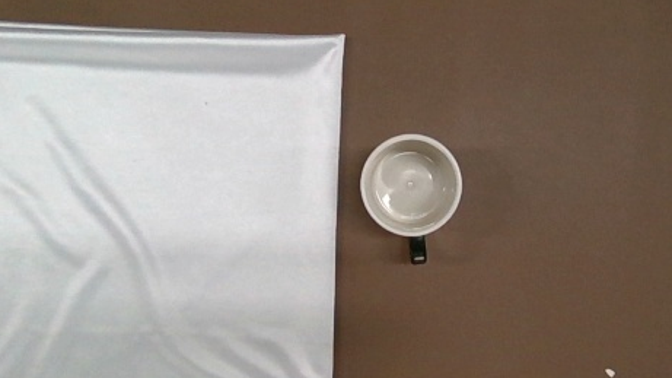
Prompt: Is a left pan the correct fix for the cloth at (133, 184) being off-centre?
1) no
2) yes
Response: 2) yes

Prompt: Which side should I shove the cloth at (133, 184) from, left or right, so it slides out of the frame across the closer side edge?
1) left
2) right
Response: 2) right

